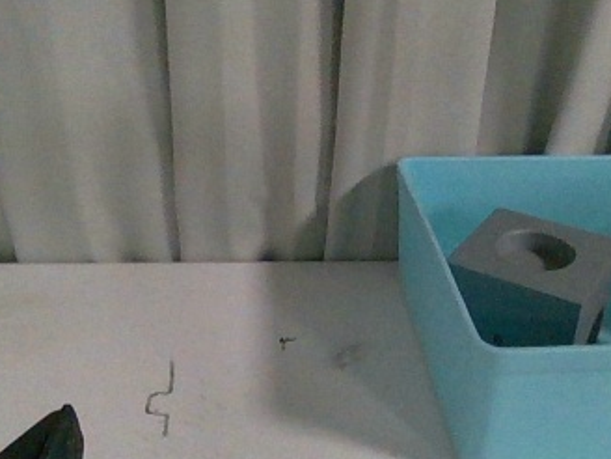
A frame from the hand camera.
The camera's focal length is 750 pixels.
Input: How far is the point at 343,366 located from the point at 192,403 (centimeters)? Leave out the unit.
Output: 10.7
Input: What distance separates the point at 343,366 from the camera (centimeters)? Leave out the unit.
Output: 51.6
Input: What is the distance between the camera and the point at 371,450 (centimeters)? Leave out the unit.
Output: 44.9
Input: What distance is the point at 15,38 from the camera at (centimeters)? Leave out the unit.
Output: 51.2
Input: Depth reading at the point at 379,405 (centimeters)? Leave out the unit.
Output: 48.1
